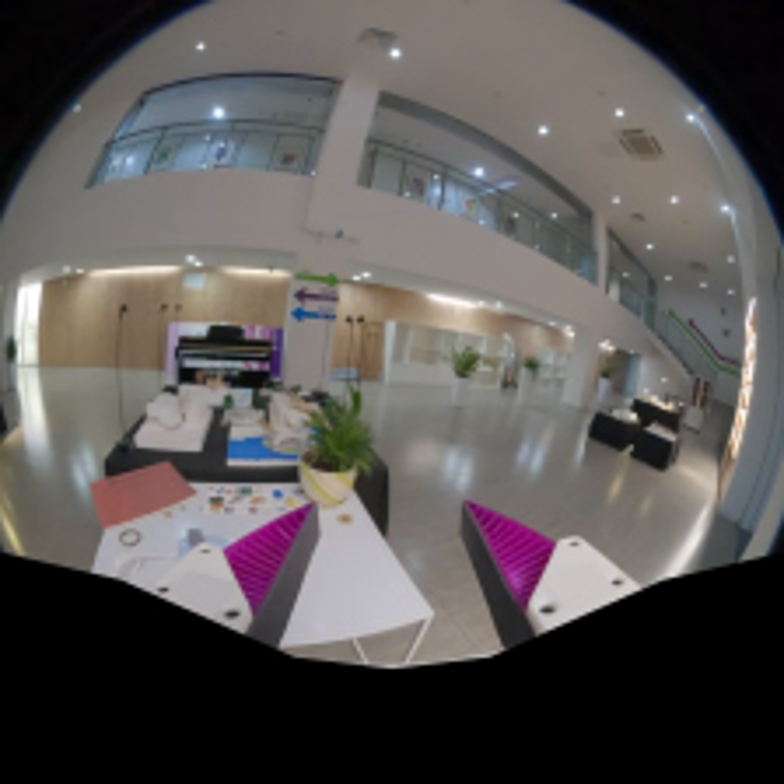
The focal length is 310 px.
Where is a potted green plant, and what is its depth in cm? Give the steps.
Pixel: (337, 449)
Opposite edges: (321, 411), (349, 494)
Span in pixels = √((349 − 321)² + (494 − 411)²) = 88 px
Actual span ≈ 26.1 cm
Depth = focal length × actual span / span in pixels = 310 × 26.1 / 88 = 91.9 cm
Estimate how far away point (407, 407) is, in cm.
508.0
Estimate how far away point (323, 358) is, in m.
4.011
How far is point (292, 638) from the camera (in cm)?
40.6
